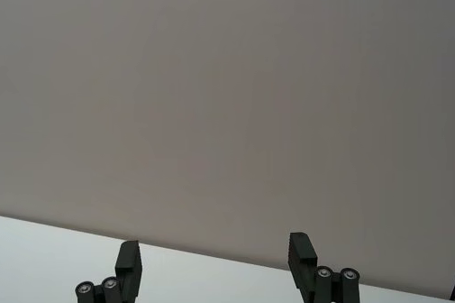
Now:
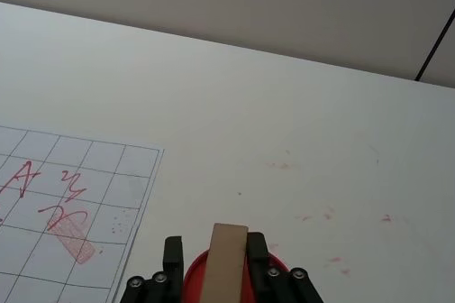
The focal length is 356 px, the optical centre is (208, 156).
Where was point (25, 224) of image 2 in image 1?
out of view
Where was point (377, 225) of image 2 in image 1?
out of view
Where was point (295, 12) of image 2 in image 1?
[317, 232]
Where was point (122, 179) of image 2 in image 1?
out of view
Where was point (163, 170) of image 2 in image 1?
out of view
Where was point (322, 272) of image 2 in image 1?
out of view
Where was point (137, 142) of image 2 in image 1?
out of view
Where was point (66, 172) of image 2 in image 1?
out of view
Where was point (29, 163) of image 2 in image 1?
out of view
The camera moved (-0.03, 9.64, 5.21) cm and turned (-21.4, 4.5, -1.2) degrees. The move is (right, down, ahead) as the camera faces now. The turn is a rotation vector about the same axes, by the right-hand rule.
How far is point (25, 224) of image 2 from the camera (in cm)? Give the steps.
In image 1: out of view, so can't triangulate
Estimated depth: about 23.6 cm
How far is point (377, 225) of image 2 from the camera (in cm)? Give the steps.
In image 1: out of view, so can't triangulate
Estimated depth: about 26.6 cm
